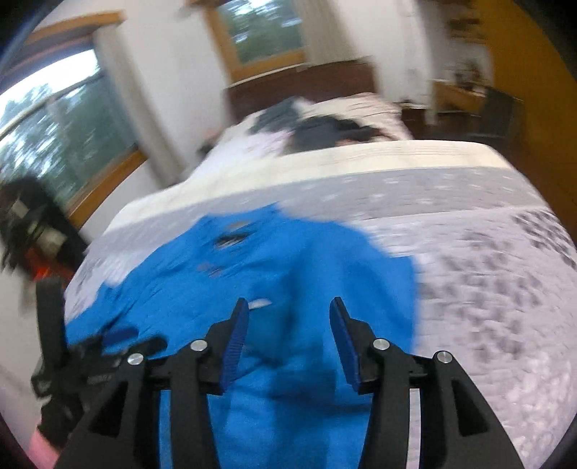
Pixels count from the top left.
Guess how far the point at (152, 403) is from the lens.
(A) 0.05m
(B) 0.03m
A

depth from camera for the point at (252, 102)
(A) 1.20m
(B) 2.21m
B

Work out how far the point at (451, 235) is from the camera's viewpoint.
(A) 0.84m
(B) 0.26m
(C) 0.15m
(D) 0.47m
B

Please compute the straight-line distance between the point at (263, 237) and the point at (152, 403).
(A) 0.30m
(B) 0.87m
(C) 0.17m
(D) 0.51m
A

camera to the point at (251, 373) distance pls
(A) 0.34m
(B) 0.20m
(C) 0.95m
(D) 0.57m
B

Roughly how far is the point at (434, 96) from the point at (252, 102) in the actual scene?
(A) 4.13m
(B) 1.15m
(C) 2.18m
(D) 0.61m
C

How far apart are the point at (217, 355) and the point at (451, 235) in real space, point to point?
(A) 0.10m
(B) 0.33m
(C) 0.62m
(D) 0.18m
B

